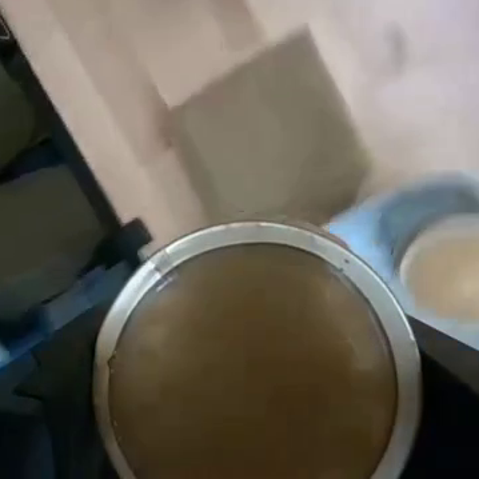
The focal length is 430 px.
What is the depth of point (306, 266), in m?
0.076
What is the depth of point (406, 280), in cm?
21.8
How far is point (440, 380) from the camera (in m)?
0.071
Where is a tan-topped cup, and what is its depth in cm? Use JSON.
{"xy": [255, 362], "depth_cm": 7.5}
